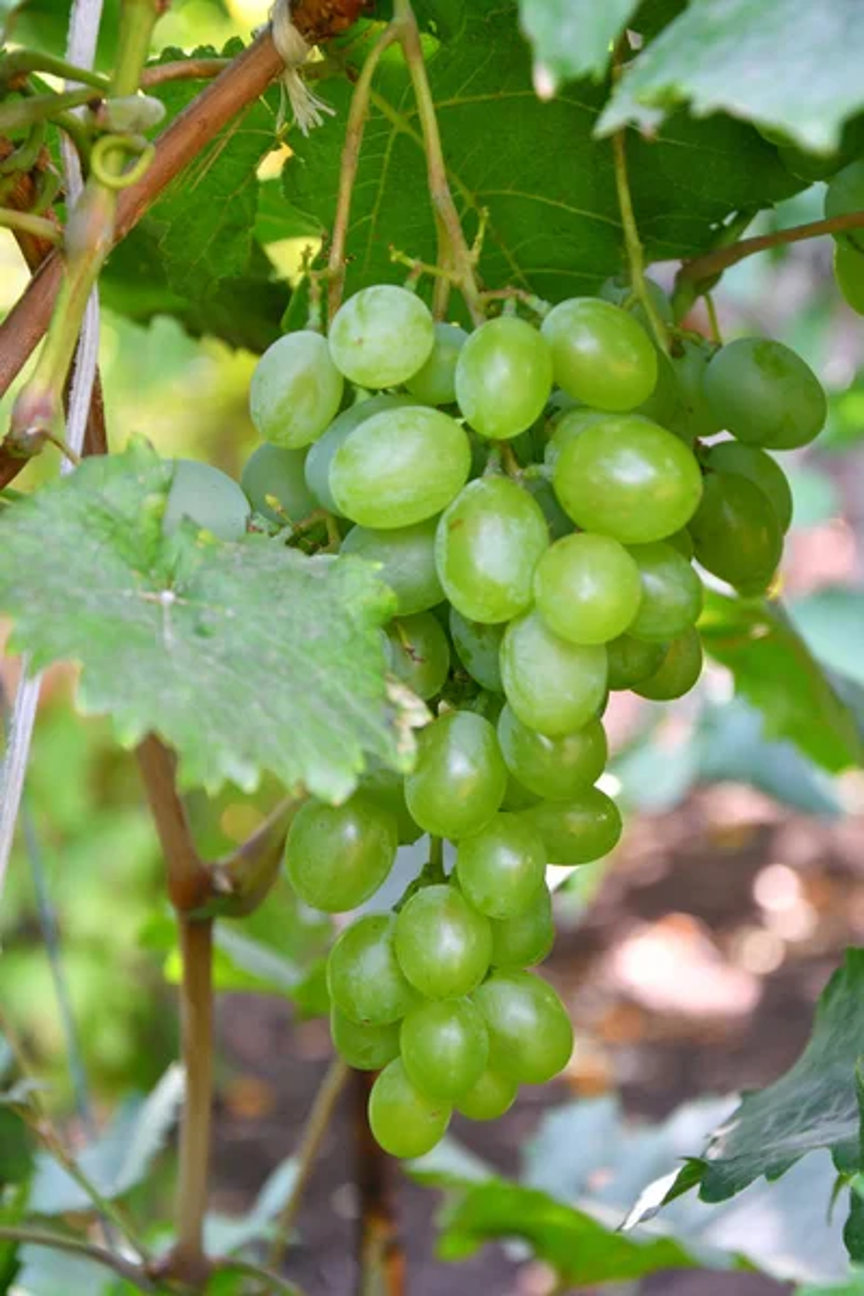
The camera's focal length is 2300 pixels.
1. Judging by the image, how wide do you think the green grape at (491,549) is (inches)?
0.7 in
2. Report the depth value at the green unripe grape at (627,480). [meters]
0.391 m
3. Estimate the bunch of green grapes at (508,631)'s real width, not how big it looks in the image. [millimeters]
84 mm
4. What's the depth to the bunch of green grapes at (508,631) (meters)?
0.401 m
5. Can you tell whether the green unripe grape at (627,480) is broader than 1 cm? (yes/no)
yes
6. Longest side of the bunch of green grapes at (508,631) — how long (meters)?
0.156 m
